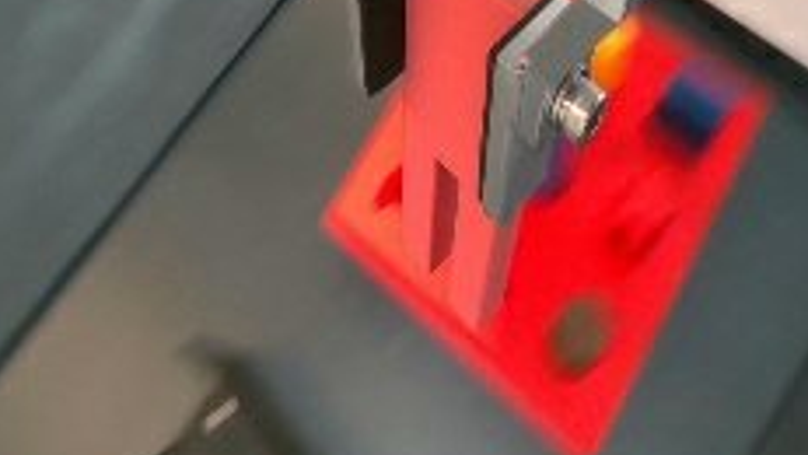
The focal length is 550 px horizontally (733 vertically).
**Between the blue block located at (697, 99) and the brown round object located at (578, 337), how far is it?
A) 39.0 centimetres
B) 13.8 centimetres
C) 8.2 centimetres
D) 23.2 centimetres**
B) 13.8 centimetres

